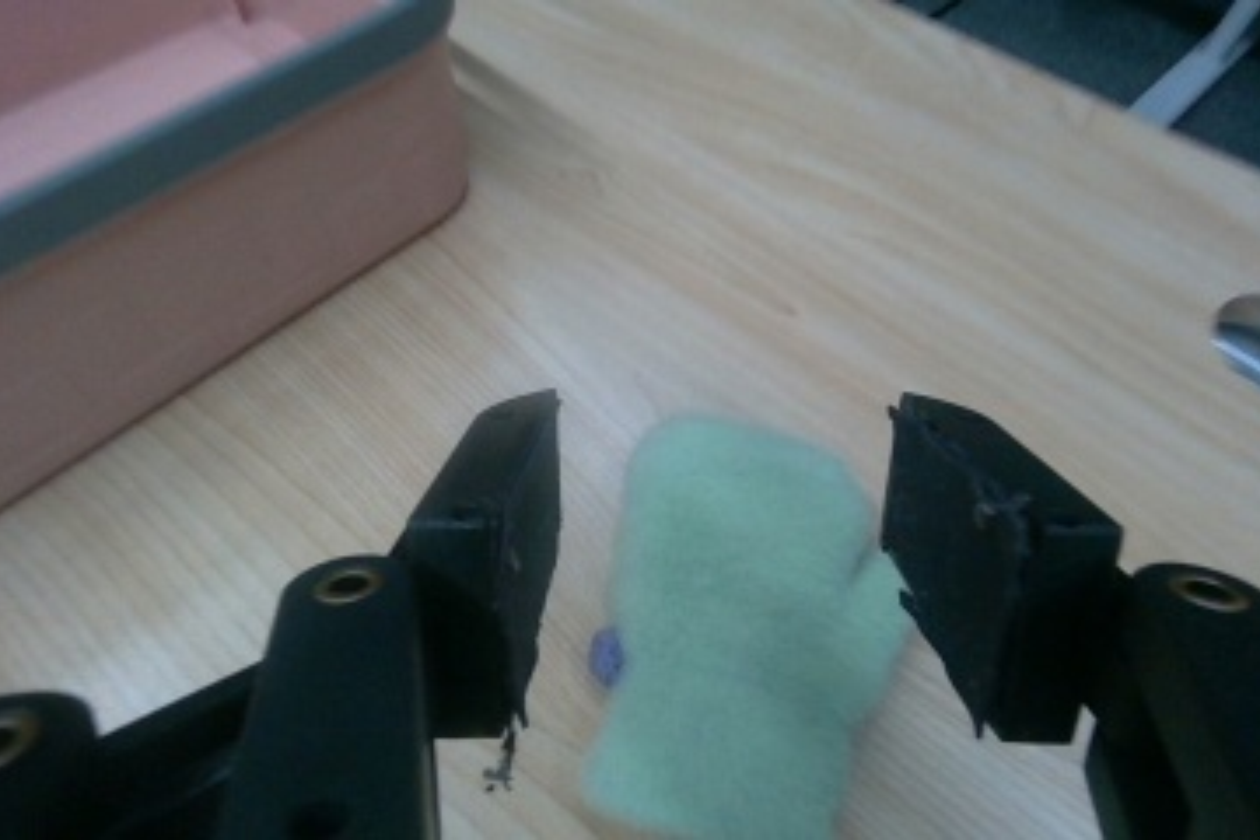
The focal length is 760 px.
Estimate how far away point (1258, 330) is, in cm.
27.1
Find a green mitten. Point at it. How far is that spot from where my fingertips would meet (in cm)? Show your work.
Where the fingertips would meet: pixel (709, 463), depth: about 11.2 cm
Green mitten: pixel (761, 621), depth: about 19.2 cm
Forward = object depth - fingertip depth = 19.2 - 11.2 = 8.0 cm
Right of the fingertips: about 1.9 cm
Down from the fingertips: about 4.5 cm
Straight-line distance = sqrt(forward^2 + right^2 + down^2) = sqrt(8.0^2 + 1.9^2 + 4.5^2) = 9.4 cm
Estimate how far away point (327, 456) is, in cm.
23.8
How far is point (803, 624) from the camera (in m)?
0.192
